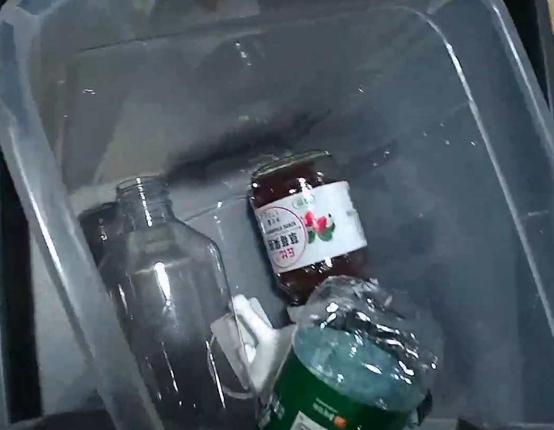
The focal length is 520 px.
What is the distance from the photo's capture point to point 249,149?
0.331m

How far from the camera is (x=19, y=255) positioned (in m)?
0.275

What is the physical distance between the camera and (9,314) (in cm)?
25.1

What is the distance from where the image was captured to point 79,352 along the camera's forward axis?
11.45 inches

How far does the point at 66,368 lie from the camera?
28.8 centimetres

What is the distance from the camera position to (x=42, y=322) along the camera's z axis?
288 millimetres

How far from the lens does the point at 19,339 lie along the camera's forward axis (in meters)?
0.262
